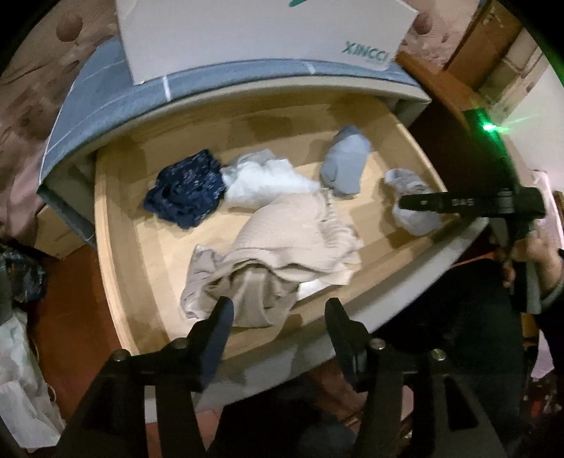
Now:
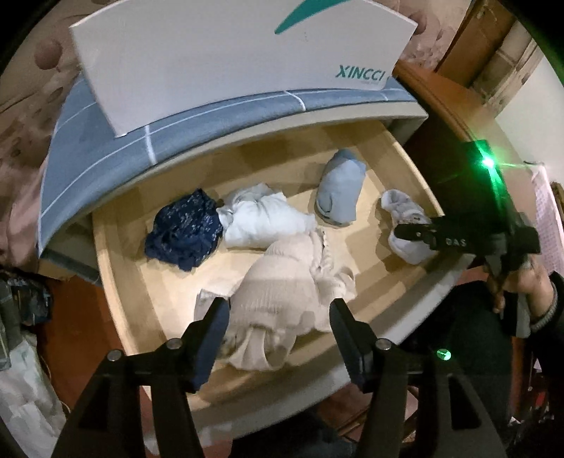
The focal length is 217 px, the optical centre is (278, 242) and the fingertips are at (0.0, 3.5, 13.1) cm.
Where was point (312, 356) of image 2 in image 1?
[313, 317]
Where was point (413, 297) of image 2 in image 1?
[421, 260]
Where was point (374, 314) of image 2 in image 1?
[383, 274]
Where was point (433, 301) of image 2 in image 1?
[443, 264]
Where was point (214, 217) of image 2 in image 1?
[218, 176]
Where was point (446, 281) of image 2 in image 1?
[454, 246]
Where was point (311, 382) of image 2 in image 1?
[310, 344]
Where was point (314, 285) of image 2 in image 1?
[320, 234]
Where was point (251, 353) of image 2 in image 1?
[247, 307]
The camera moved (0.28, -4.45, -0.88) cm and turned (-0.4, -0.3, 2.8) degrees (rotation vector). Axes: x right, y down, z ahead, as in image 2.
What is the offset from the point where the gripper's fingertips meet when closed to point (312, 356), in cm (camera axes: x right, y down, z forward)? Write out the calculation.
In image 1: (313, 317)
Lens distortion: too large to triangulate
Depth ≈ 16.8 cm
Right of the camera ≈ 2.9 cm
Down from the camera ≈ 9.9 cm
Offset = (right, down, depth) - fingertips = (2.9, 9.9, 16.8) - (0.0, 3.5, 13.1) = (2.9, 6.4, 3.7) cm
Between the fingers? no
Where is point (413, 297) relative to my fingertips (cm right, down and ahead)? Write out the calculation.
In image 1: (421, 260)
Lens distortion: too large to triangulate
Depth ≈ 17.7 cm
Right of the camera ≈ 13.1 cm
Down from the camera ≈ 5.3 cm
Offset = (right, down, depth) - fingertips = (13.1, 5.3, 17.7) - (0.0, 3.5, 13.1) = (13.1, 1.8, 4.6) cm
Between the fingers? no
